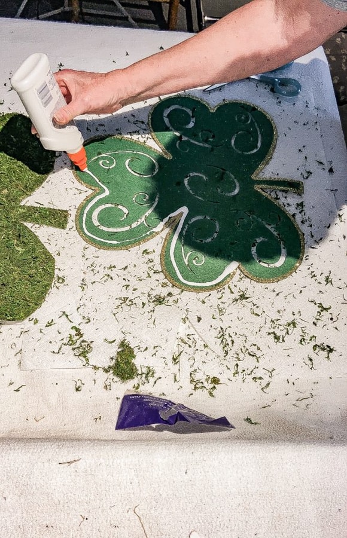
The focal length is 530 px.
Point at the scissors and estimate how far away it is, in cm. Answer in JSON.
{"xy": [274, 83], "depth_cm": 98.7}
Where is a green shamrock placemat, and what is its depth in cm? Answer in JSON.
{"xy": [194, 194], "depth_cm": 88.3}
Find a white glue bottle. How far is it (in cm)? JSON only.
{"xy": [46, 106], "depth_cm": 67.6}
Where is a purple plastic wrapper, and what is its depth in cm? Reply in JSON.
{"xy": [160, 412], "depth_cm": 71.5}
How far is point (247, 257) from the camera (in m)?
0.849
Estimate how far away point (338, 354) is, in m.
0.805
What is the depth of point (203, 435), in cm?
69.7
